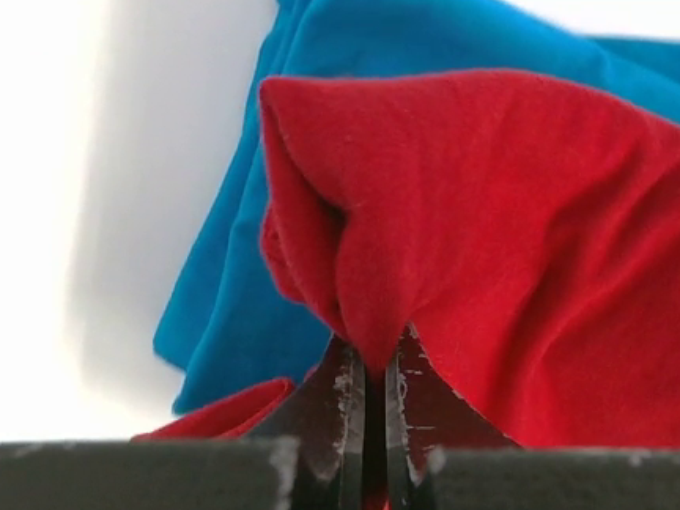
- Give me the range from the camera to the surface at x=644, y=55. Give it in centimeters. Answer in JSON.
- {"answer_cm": 25.7}
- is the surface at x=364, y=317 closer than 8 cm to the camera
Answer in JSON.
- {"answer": false}
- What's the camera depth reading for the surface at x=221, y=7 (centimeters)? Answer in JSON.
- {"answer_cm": 23.6}
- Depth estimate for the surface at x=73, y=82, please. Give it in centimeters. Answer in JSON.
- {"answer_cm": 23.7}
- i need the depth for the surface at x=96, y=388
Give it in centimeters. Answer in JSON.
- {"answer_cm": 26.8}
